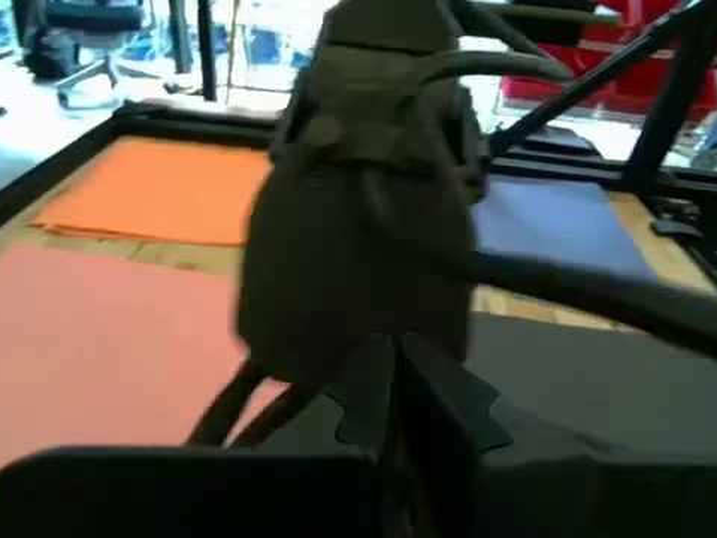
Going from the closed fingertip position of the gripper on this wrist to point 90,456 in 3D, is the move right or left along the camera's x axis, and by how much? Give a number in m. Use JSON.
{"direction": "left", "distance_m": 0.027}

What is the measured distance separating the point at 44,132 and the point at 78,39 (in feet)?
2.140

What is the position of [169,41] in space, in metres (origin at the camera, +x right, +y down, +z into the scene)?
(-1.207, -1.455, 3.064)

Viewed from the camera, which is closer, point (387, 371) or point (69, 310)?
point (387, 371)

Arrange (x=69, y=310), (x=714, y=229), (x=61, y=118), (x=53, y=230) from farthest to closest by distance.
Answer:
(x=61, y=118)
(x=714, y=229)
(x=53, y=230)
(x=69, y=310)

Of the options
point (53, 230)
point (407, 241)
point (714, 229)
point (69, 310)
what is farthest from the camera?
point (714, 229)

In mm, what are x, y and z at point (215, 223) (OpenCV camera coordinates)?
(-150, -48, 505)

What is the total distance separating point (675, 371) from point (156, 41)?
3455mm

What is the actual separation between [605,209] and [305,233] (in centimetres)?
58.1

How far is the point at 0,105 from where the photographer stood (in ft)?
8.922

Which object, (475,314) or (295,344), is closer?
(295,344)

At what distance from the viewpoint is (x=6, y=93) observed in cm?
289.6

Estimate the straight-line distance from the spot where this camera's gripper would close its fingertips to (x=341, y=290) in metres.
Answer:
0.025

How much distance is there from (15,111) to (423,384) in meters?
3.437

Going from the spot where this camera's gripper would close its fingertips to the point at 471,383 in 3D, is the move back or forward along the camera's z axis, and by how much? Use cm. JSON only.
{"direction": "back", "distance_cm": 3.1}

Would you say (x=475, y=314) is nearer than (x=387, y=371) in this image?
No

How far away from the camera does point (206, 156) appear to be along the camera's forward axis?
2.112 feet

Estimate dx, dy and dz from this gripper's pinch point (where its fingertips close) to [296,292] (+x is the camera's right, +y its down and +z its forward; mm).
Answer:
(-24, -14, 17)

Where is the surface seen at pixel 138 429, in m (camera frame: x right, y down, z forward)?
(-0.138, 0.100, 0.297)

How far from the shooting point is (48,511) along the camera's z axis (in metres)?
0.035

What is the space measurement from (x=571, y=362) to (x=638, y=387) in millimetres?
50

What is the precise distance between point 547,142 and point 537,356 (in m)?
0.406

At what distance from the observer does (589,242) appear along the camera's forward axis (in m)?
0.537

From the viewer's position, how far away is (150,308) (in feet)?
1.278

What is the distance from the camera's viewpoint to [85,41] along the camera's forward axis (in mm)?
2779

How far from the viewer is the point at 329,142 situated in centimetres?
12.6

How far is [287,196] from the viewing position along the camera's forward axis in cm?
12.7
